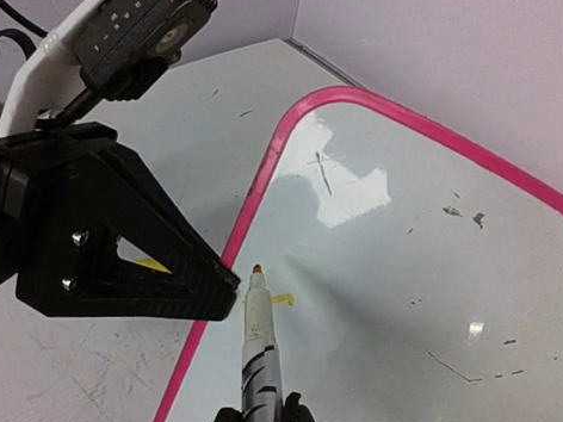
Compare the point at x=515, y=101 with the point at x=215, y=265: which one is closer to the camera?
point at x=215, y=265

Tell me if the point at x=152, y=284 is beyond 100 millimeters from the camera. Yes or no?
Yes

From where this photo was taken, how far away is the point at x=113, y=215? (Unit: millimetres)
138

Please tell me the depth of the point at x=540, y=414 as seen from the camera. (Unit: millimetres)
125

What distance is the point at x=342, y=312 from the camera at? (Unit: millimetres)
141

